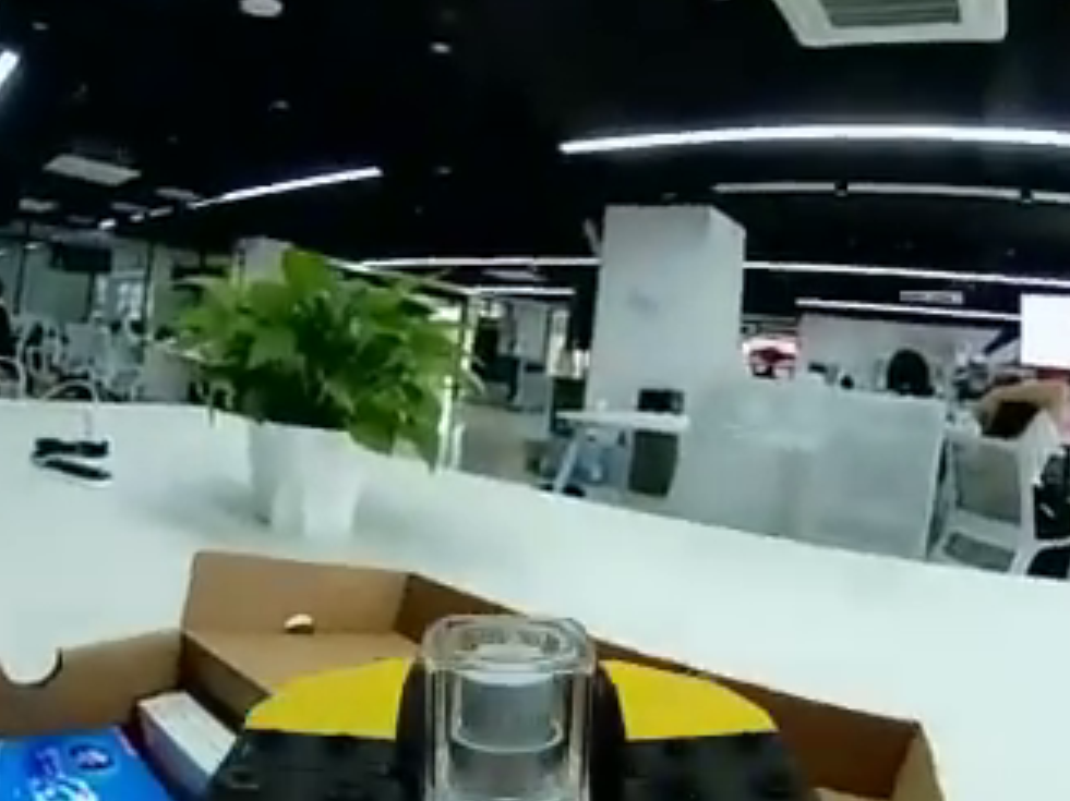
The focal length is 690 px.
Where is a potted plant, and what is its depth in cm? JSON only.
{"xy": [332, 357], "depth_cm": 76.1}
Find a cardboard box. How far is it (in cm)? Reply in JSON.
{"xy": [266, 622], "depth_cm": 31.2}
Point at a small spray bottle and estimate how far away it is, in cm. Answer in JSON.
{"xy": [505, 799], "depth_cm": 8.9}
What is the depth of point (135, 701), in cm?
24.4
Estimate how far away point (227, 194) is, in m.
5.157
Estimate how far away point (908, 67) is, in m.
2.530
